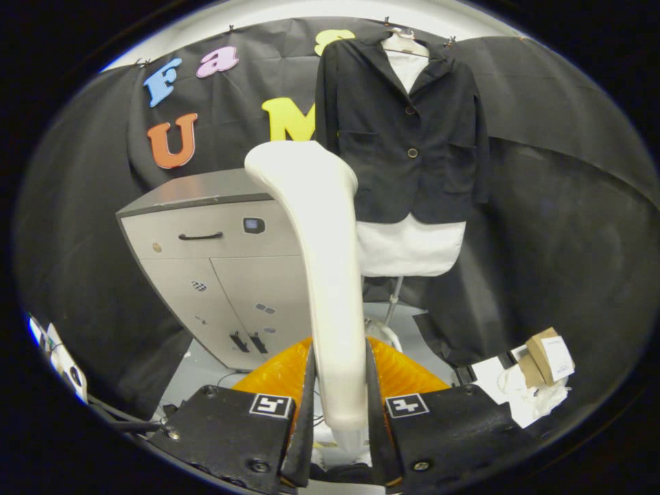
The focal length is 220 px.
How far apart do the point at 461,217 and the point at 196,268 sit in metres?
0.695

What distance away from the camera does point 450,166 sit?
44.6 centimetres

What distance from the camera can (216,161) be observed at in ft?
2.748

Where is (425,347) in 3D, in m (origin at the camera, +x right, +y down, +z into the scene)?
(0.608, 0.741, 1.193)

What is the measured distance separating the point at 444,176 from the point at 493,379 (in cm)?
72.2

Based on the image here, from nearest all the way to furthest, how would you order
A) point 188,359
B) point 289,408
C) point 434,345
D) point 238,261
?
point 289,408, point 238,261, point 188,359, point 434,345

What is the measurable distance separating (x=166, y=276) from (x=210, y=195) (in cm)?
31.1

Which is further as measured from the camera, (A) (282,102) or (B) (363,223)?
(A) (282,102)

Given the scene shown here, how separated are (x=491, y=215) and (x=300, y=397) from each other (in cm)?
96.0

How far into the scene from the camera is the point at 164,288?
51.0 centimetres

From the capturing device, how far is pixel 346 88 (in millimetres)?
368

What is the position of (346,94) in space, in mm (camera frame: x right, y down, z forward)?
(29, -393, 377)

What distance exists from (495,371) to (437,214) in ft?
2.033

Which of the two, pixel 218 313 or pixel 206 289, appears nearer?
pixel 206 289

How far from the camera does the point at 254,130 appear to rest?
0.787m

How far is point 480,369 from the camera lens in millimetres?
471

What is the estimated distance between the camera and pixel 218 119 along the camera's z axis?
28.22 inches

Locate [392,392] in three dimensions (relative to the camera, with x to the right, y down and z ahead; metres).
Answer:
(0.027, 0.075, 0.075)

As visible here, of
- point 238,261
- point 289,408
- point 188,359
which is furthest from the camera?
point 188,359

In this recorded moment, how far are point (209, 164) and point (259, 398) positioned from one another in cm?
106.3

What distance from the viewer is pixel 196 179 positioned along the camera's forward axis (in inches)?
21.42

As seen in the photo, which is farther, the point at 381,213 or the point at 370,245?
the point at 370,245

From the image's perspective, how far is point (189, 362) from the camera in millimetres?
955
